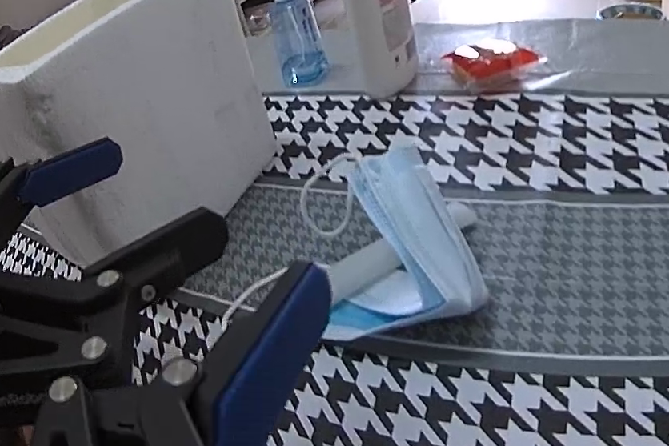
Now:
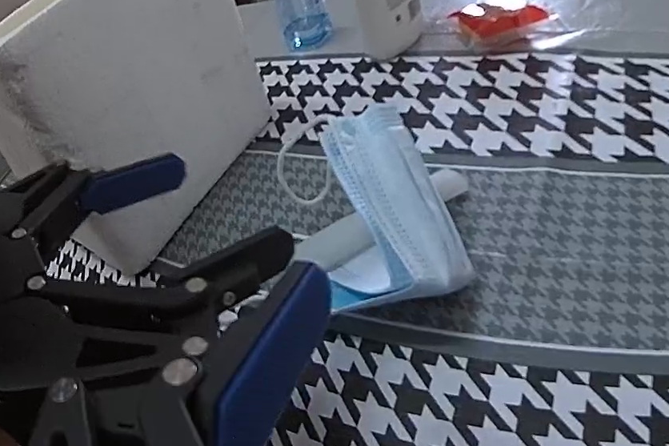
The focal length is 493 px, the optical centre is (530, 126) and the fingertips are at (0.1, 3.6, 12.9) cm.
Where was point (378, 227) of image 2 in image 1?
[410, 255]
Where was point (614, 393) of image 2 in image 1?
[621, 394]
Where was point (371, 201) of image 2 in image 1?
[400, 232]
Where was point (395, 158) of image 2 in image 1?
[420, 194]
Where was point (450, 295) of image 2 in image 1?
[469, 315]
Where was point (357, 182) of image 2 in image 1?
[387, 216]
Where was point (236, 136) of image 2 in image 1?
[246, 171]
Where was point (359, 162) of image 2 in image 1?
[388, 198]
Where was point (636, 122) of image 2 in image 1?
[623, 158]
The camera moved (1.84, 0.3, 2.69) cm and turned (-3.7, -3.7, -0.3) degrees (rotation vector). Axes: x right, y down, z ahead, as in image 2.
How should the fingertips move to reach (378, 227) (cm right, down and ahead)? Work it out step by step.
Match in image 1: (410, 255)
Lens distortion: small
With the camera's turn undone = (410, 255) rotated by (3.7, 3.7, 0.3) degrees = (444, 219)
Shift in x = 444 - 378 = 66 px
Pixels from centre = 444 - 530 = -86 px
Depth = (focal length * move right - pixels from centre * move ahead) / shift = (493 * 1.84 - (-86) * 2.69) / 66 = (907.12 - (-231.34)) / 66 = 1138.46 / 66 = 17.2 cm
Right of the camera ~ -5.6 cm
Down from the camera ~ 3.7 cm
Offset = (right, down, depth) - fingertips = (-5.6, 3.7, 17.2) - (0.1, 3.6, 12.9) = (-5.7, 0.1, 4.3) cm
Between the fingers? no
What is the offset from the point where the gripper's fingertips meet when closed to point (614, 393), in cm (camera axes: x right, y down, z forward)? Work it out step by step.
Match in image 1: (621, 394)
Lens distortion: large, but it mostly cancels out here
With the camera's turn undone = (621, 394) rotated by (3.7, 3.7, 0.3) degrees = (650, 358)
Shift in x = 650 - 614 = 36 px
Pixels from centre = 650 - 530 = 120 px
Depth = (focal length * move right - pixels from centre * move ahead) / shift = (493 * 1.84 - 120 * 2.69) / 36 = (907.12 - 322.8) / 36 = 584.32 / 36 = 16.2 cm
Right of the camera ~ 3.1 cm
Down from the camera ~ 9.9 cm
Offset = (right, down, depth) - fingertips = (3.1, 9.9, 16.2) - (0.1, 3.6, 12.9) = (3.0, 6.3, 3.3) cm
Between the fingers? no
